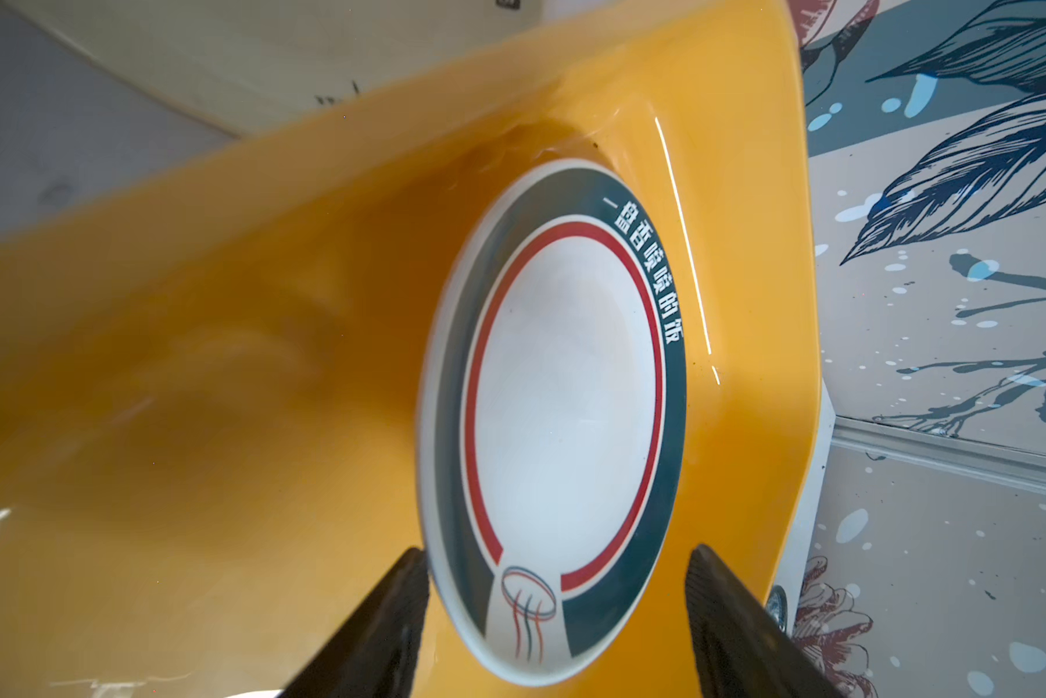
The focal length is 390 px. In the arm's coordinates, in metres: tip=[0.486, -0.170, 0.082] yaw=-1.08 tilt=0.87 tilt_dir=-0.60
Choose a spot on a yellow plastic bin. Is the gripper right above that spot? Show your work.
Yellow plastic bin: pixel (211, 483)
Where the gripper would land: (472, 516)
Gap right in the image: about -0.054 m
Gap up in the image: about 0.018 m
Image right, in the arm's axes = (cos(yaw), sin(yaw)) = (cos(-1.08), sin(-1.08)) = (0.471, -0.882)
Image up, in the arm's axes = (-sin(yaw), cos(yaw)) = (0.882, 0.471)
Move = gap right * image right + gap up * image up = -0.054 * (0.471, -0.882) + 0.018 * (0.882, 0.471) = (-0.010, 0.056) m
New position = tip + move = (0.486, -0.170) + (-0.010, 0.056) = (0.476, -0.114) m
Length of the move = sqrt((-0.010)^2 + 0.056^2) = 0.057 m
Lined up (within 0.02 m)? 0.057 >= 0.02, so no
